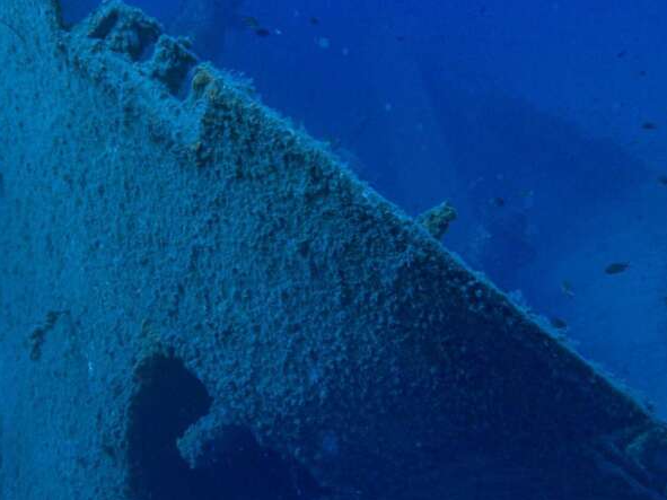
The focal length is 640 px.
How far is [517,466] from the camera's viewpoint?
305cm

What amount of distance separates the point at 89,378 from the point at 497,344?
110 inches

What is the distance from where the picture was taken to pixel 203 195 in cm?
305

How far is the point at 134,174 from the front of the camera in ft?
11.4

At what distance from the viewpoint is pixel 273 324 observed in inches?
122

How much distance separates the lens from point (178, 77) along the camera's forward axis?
336cm

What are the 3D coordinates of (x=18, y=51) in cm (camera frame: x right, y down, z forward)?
(-217, -137, 428)

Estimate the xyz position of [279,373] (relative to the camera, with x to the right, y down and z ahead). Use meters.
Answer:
(-0.28, 0.62, 3.21)

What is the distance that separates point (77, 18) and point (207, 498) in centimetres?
1360

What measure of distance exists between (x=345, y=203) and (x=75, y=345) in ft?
8.91

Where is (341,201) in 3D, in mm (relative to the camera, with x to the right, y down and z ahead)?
(25, -182, 2425)

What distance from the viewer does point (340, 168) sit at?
2.38m

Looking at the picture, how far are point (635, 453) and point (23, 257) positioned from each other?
443 cm

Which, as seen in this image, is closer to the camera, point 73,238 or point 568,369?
point 568,369

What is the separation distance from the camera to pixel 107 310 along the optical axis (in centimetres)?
395

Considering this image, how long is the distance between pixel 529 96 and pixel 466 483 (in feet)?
90.6

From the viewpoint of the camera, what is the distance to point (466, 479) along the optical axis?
3.26 meters

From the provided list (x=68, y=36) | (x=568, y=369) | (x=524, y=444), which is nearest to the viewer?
(x=568, y=369)

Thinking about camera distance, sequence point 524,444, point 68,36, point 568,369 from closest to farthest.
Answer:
point 568,369 < point 524,444 < point 68,36

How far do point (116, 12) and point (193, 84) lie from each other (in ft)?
3.56

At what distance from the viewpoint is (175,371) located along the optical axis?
4028 millimetres

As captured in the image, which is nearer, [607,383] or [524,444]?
[607,383]

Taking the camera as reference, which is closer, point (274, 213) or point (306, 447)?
point (274, 213)
